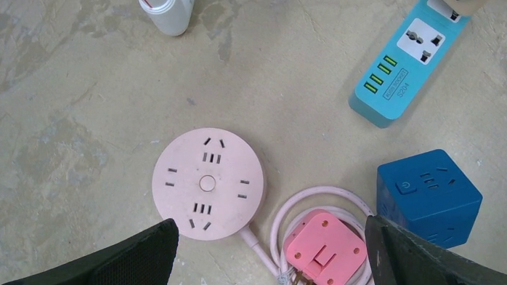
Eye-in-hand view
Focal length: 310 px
| the pink adapter at x=326, y=251 aperture needed (centimeters) | 6.7 |
| farther item, the blue cube socket at x=428, y=197 vs the pink adapter at x=326, y=251 | pink adapter |
| the round pink socket at x=208, y=183 depth estimate (centimeters) | 27.6 |
